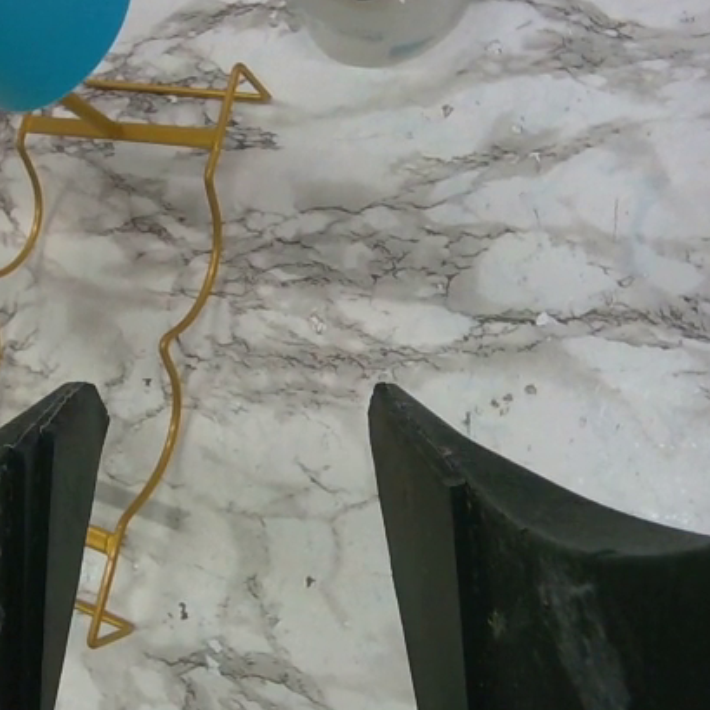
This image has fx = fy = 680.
I need the distance from the fingertips to the tape roll at <389, 28>. Roughly is fine. 31 cm
